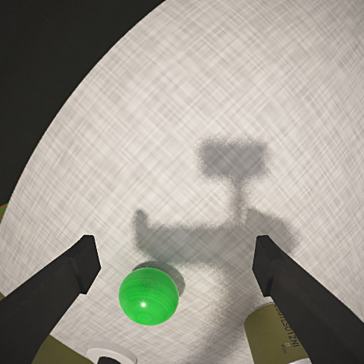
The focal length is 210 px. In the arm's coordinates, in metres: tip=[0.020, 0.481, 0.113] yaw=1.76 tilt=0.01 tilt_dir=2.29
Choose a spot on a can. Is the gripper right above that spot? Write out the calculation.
Can: at (273, 338)
Where the gripper would land: (178, 206)
Offset right in the picture: about 0.108 m
Offset up in the picture: about -0.154 m
Picture right, in the arm's axes = (cos(yaw), sin(yaw)) = (cos(1.76), sin(1.76)) = (-0.188, 0.982)
Picture up, in the arm's axes = (-sin(yaw), cos(yaw)) = (-0.982, -0.188)
Move = offset right * picture right + offset up * picture up = 0.108 * (-0.188, 0.982) + (-0.154) * (-0.982, -0.188) = (0.131, 0.135) m
Target = tip + move = (0.020, 0.481) + (0.131, 0.135) = (0.151, 0.616) m
Distance to move = sqrt(0.131^2 + 0.135^2) = 0.188 m
Lined up (within 0.02 m)? 0.188 >= 0.02, so no
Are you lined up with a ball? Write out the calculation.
Ball: at (149, 296)
Where the gripper would land: (178, 206)
Offset right in the picture: about -0.029 m
Offset up in the picture: about -0.072 m
Picture right, in the arm's axes = (cos(yaw), sin(yaw)) = (cos(1.76), sin(1.76)) = (-0.188, 0.982)
Picture up, in the arm's axes = (-sin(yaw), cos(yaw)) = (-0.982, -0.188)
Move = offset right * picture right + offset up * picture up = -0.029 * (-0.188, 0.982) + (-0.072) * (-0.982, -0.188) = (0.076, -0.015) m
Target = tip + move = (0.020, 0.481) + (0.076, -0.015) = (0.096, 0.466) m
Distance to move = sqrt(0.076^2 + (-0.015)^2) = 0.077 m
Lined up (within 0.02 m)? 0.077 >= 0.02, so no
